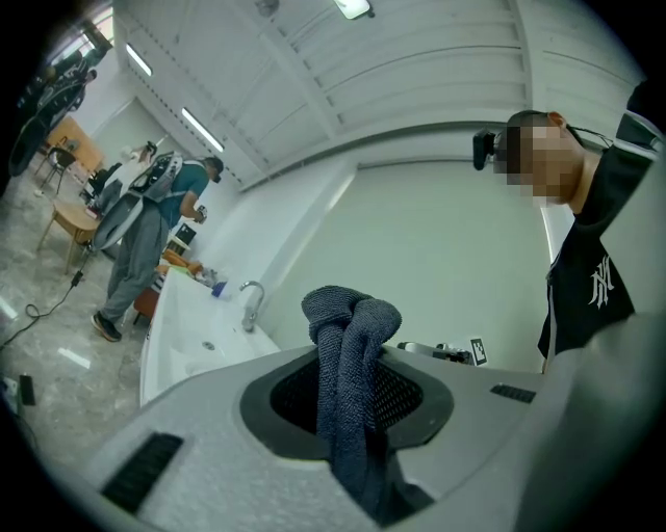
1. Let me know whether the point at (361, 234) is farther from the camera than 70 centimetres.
Yes
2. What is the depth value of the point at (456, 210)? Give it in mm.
Depth: 809 millimetres.
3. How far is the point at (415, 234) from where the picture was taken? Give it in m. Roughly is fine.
0.86 metres from the camera.
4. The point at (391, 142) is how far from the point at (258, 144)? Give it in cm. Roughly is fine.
Roughly 251 centimetres.
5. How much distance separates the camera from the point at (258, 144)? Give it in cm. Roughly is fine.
Somewhere near 234 centimetres.
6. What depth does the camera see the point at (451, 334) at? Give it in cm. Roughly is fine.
Maybe 53 centimetres.
